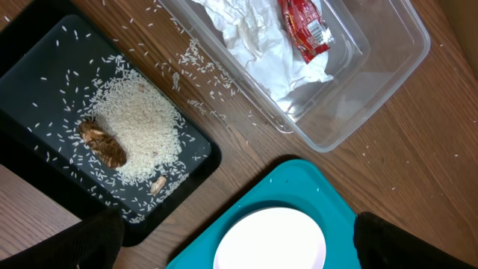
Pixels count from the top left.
the white bowl located at [274, 240] ahead of fingertips along the approach axis (mm): 208
remaining TCP advance to the black tray located at [35, 60] (mm): 220
gripper-frame up/down to the white bowl located at [274, 240] (mm; count down as positive): +253
the red wrapper located at [309, 32] depth along approach from the fingertips (mm): 272
